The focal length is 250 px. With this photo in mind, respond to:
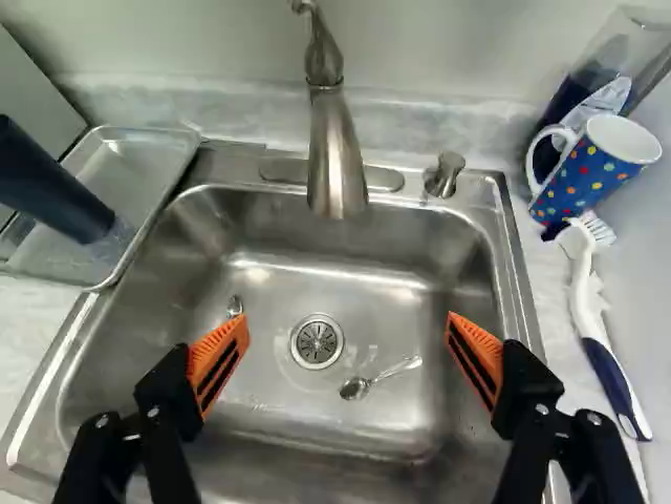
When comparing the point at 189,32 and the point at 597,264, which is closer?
the point at 597,264

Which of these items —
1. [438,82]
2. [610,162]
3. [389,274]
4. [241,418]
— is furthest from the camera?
[389,274]

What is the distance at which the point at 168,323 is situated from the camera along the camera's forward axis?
16.66 inches

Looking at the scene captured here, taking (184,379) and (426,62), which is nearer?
(184,379)

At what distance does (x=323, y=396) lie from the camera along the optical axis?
46.9 centimetres

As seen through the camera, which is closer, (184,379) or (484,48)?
(184,379)

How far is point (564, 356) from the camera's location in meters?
0.311

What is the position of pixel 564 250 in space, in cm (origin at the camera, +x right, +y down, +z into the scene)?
(33.5, -1.7, 37.9)

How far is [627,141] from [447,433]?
0.467m

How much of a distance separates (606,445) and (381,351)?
1.430ft

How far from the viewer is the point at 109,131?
1.595ft

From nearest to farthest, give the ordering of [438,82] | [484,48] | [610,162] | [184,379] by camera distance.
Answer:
[184,379] < [610,162] < [484,48] < [438,82]

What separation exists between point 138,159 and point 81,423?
0.440m

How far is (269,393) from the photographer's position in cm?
47.1

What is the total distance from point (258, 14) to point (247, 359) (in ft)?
1.869

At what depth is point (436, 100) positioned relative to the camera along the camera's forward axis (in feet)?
1.330

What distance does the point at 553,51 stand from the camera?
0.338 meters

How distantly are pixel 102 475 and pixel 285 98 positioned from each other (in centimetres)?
49.1

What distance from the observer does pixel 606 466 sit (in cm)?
8.1

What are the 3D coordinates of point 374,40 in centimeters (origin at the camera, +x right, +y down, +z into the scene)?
(4.3, -31.8, 35.8)

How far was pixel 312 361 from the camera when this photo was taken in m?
0.501

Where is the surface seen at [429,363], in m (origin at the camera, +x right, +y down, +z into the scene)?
(0.162, 0.197, 0.485)

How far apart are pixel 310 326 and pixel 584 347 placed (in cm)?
44.0
